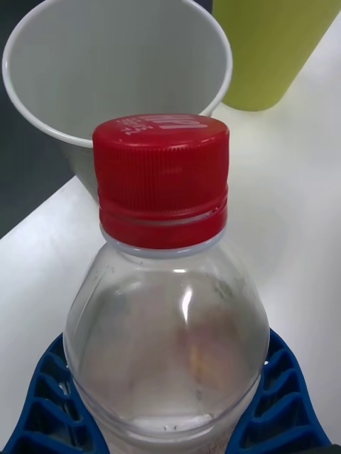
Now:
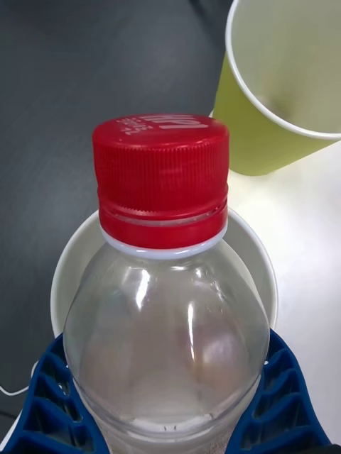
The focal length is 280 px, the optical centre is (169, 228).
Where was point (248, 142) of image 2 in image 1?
[234, 27]
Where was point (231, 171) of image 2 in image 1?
[224, 104]
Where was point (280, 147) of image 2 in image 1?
[260, 15]
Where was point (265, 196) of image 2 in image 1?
[255, 127]
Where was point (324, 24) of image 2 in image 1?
out of view
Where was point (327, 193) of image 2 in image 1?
[318, 134]
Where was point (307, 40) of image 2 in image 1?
out of view
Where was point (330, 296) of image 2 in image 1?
[317, 226]
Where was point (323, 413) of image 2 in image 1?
[301, 353]
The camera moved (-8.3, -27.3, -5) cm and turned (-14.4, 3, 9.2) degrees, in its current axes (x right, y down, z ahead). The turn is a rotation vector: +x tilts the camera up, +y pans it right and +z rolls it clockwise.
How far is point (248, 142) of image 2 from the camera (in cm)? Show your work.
In image 1: (234, 27)
Lens distortion: small
With the camera's turn undone = (234, 27) rotated by (14.4, -3, -9.2) degrees = (186, -113)
Disparity in y = -113 - 142 = -255 px
Pixels from centre = -113 - 228 = -341 px
Depth = (focal length * move down - pixels from centre * move ahead) / disparity = (280 * (-27.3) - (-341) * (-5)) / (-255) = (-7644 - 1705) / (-255) = -9349 / (-255) = 36.7 cm
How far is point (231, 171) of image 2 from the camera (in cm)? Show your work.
In image 1: (224, 104)
Lens distortion: small
With the camera's turn undone = (224, 104) rotated by (14.4, -3, -9.2) degrees = (187, 1)
Disparity in y = 1 - 171 = -170 px
Pixels from centre = 1 - 228 = -227 px
Depth = (focal length * move down - pixels from centre * move ahead) / disparity = (280 * (-27.3) - (-227) * (-5)) / (-170) = (-7644 - 1135) / (-170) = -8779 / (-170) = 51.6 cm
